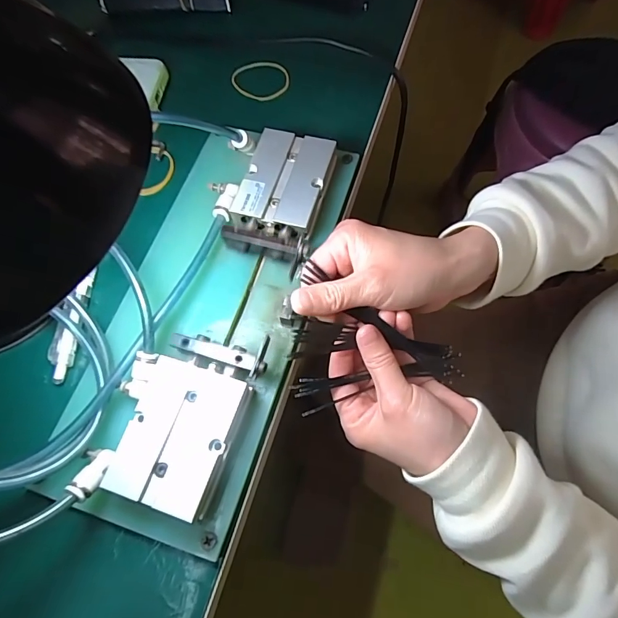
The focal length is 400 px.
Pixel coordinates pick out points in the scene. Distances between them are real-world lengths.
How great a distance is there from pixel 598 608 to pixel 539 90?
68.1 centimetres

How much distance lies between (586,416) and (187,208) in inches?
13.52

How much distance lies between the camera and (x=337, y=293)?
9.05 inches

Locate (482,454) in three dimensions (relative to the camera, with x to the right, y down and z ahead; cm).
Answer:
(9.8, 8.2, 22.3)

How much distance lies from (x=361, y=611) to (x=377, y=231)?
3.094 ft

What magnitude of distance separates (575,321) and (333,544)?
0.784 meters

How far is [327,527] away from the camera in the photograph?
0.945 metres

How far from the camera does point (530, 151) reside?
660 mm

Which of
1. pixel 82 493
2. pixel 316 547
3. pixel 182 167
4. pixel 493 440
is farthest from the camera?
pixel 316 547

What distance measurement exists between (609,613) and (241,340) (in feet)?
0.825

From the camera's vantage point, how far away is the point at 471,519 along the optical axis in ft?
0.724

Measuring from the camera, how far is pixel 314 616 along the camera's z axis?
84.4 centimetres

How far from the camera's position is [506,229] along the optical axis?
256 millimetres

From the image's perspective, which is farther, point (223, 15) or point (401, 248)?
point (223, 15)

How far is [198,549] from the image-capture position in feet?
0.713

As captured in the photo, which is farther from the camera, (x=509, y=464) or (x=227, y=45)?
(x=227, y=45)

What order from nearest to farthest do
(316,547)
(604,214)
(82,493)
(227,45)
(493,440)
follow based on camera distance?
(82,493)
(493,440)
(604,214)
(227,45)
(316,547)

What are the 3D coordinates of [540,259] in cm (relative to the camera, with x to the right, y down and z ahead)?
(15.8, -3.4, 26.7)

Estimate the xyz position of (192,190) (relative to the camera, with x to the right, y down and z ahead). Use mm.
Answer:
(-84, -86, 296)

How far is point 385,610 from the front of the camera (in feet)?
2.664

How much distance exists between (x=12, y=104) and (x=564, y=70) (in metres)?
0.733

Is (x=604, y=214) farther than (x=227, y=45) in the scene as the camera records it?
No

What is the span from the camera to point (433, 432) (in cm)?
22.6
